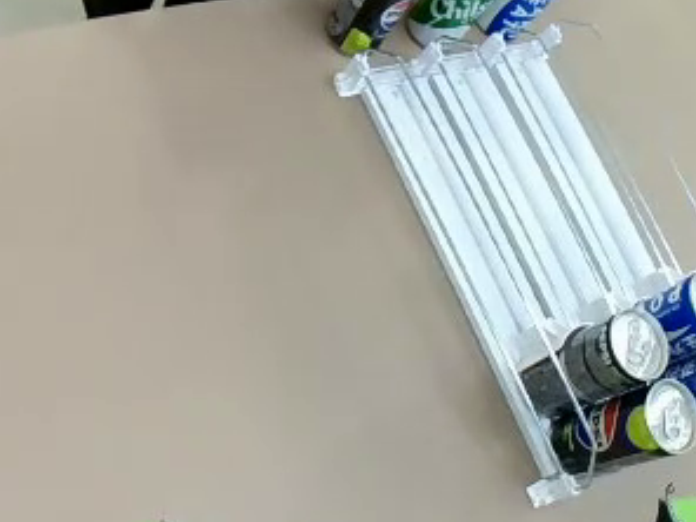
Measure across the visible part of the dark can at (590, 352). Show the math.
Physical span ≈ 5.3 cm
Edges: (581, 327), (608, 397)
Span in the image = sqrt((608 - 581)^2 + (397 - 327)^2) = 75 px
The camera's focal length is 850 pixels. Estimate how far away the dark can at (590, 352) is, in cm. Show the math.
Distance from the camera = focal length * physical span / span in the image = 850 * 5.3 / 75 = 60.1 cm
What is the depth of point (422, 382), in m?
0.623
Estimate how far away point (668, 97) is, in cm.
86.7
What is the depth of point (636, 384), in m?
0.550
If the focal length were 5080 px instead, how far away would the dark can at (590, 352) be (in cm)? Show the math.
Distance from the camera = focal length * physical span / span in the image = 5080 * 5.3 / 75 = 359.0 cm
